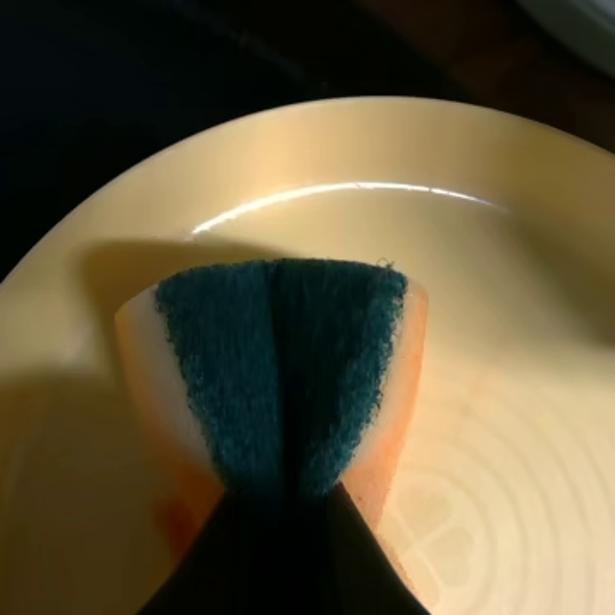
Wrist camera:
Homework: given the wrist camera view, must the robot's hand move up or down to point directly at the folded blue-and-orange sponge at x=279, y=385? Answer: up
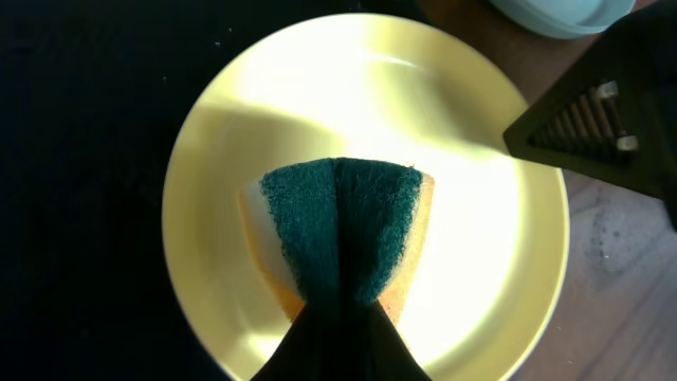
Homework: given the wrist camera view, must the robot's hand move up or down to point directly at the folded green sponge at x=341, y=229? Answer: up
